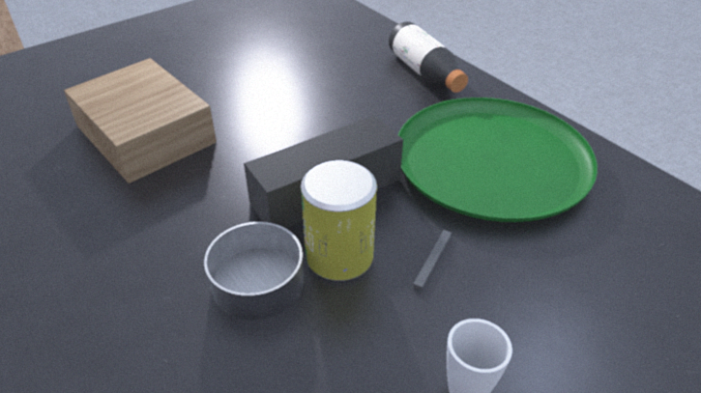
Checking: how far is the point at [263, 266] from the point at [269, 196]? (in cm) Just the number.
7.7
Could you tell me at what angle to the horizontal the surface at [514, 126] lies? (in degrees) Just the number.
0
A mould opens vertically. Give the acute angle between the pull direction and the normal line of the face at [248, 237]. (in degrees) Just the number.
89
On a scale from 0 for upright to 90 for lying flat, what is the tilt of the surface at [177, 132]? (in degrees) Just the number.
0
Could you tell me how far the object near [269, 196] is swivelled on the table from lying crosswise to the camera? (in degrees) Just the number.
32
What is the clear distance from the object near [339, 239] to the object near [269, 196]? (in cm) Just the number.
3.4
